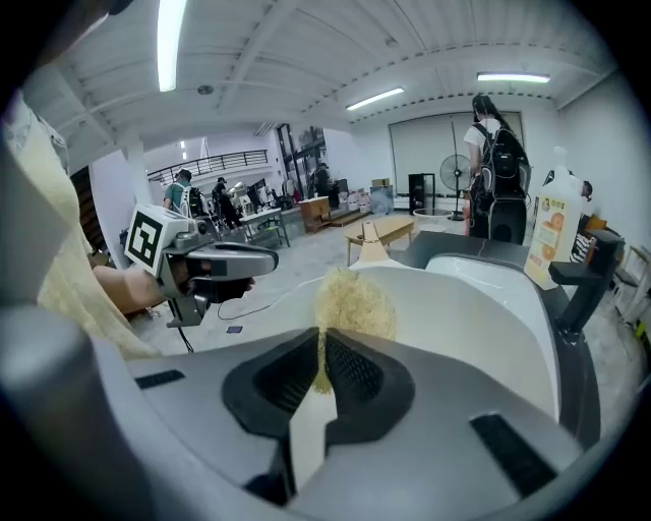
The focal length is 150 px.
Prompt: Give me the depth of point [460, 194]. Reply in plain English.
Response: Looks like 2.88 m.

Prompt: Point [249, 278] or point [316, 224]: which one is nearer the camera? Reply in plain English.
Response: Point [249, 278], it seems.

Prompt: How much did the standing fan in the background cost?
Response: The photo can't show how much the fan cost.

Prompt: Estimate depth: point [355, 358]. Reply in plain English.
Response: Point [355, 358] sits about 0.08 m away.

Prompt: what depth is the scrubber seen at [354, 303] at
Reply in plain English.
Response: About 0.12 m.

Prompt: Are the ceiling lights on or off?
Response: The ceiling lights are on.

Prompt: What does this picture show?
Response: A gripper holds a yellowish scrubber by its handle over a white basin, in a large white room with people, tables and a standing fan in the background.

